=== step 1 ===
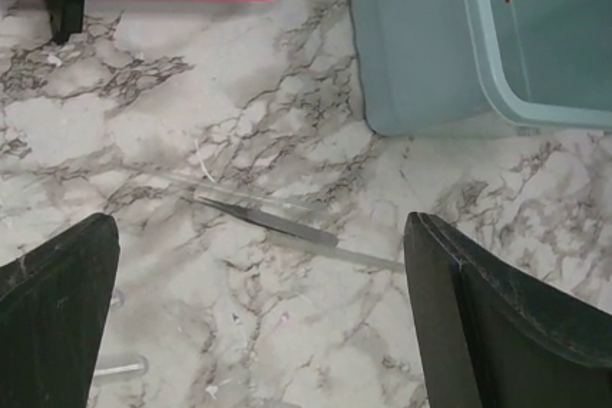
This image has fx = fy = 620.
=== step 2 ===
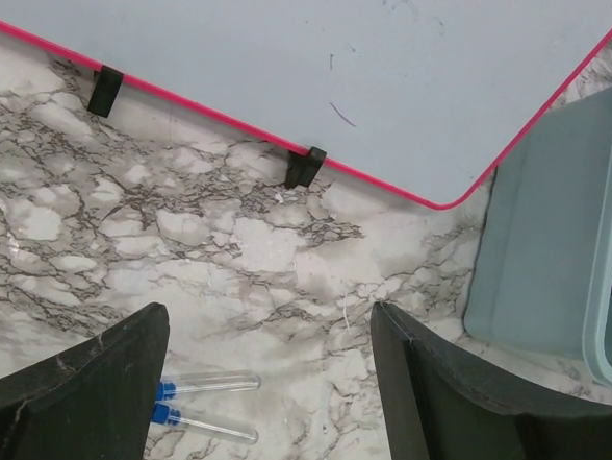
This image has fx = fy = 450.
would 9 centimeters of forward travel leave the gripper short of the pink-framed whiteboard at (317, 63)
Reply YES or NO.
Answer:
YES
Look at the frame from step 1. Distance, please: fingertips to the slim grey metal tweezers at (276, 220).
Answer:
approx. 28.6 centimeters
